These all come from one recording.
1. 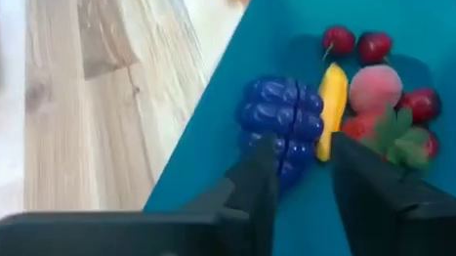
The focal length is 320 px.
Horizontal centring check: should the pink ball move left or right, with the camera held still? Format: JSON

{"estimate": "left"}

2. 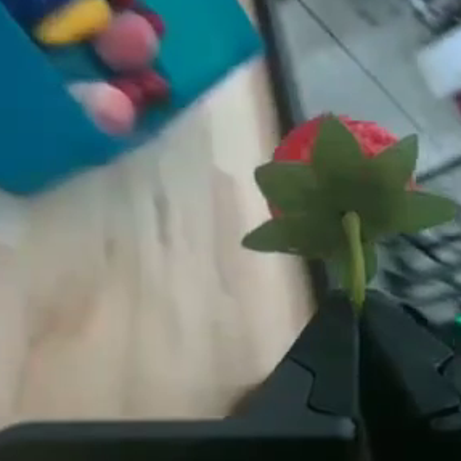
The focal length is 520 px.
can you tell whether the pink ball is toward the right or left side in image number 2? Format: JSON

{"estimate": "left"}

